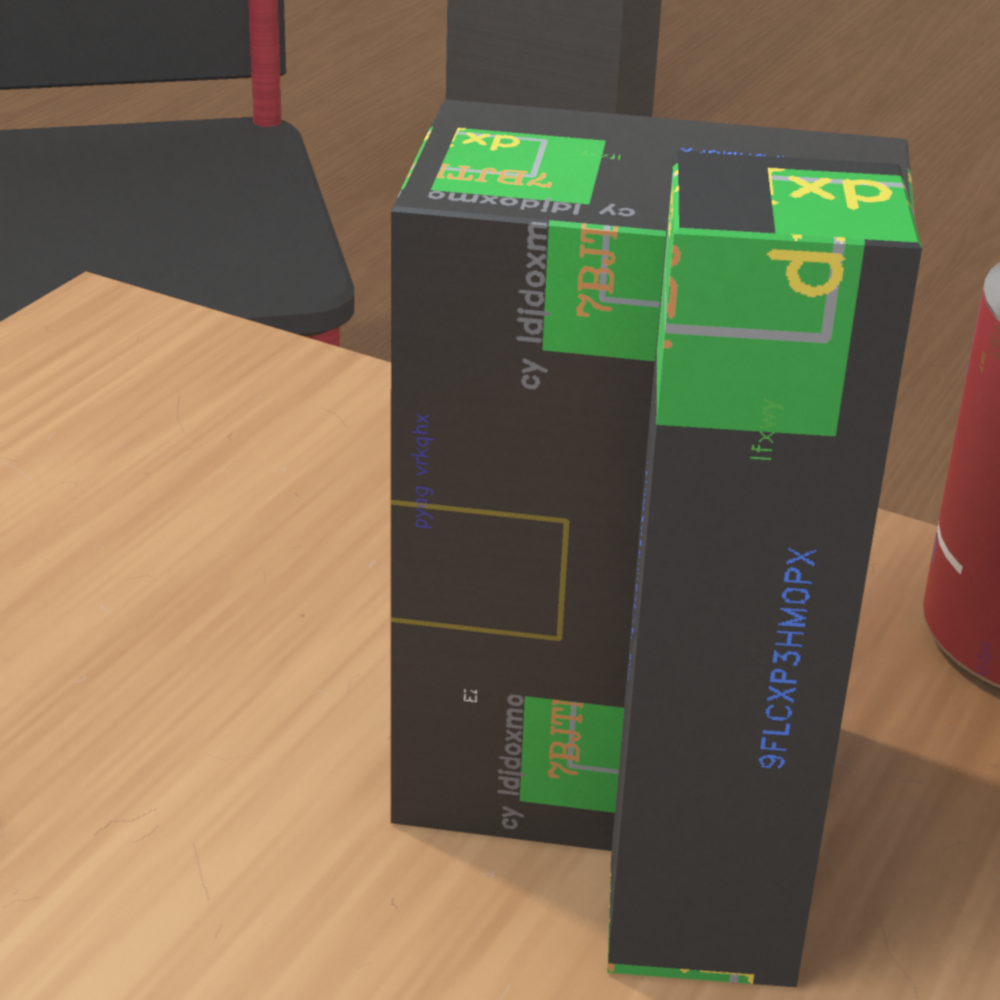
depth reading for the spot at x=408, y=543: 418 mm
the box at pixel x=753, y=551 range from camera: 361 mm
depth of the spot at x=612, y=154: 401 mm
farthest of the spot at x=795, y=452 and the spot at x=778, y=867: the spot at x=778, y=867
